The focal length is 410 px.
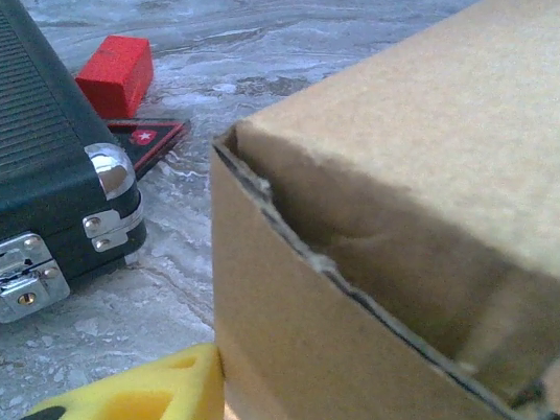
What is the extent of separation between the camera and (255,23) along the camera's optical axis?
388 mm

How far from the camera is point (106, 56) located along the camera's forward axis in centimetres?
26.7

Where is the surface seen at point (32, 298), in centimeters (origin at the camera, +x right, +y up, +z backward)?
(-9.2, -3.3, -15.0)

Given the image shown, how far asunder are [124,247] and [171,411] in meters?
0.12

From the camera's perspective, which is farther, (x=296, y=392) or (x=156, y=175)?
(x=156, y=175)

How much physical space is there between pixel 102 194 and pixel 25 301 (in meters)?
0.05

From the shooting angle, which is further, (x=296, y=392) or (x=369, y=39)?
(x=369, y=39)

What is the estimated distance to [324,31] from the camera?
1.272 ft

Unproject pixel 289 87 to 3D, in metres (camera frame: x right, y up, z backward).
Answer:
(0.008, 0.094, -0.315)

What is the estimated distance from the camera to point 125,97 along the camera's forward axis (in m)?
0.26

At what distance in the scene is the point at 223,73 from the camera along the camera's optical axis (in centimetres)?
32.1

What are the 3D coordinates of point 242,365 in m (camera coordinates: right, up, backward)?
(-0.008, -0.032, -0.085)

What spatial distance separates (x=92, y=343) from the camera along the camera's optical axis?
168mm

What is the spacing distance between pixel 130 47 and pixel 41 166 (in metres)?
0.17

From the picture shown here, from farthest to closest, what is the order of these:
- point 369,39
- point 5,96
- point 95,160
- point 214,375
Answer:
point 369,39 > point 5,96 > point 95,160 > point 214,375

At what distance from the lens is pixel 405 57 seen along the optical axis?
0.07 metres

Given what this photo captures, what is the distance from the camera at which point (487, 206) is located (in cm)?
4.8

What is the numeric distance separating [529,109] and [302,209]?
0.122ft

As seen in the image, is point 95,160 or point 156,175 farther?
point 156,175

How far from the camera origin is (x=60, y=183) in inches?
5.59

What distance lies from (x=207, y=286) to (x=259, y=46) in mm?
244

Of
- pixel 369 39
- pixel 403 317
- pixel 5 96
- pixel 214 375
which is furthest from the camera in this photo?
pixel 369 39

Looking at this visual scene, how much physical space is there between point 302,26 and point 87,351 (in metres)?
0.34
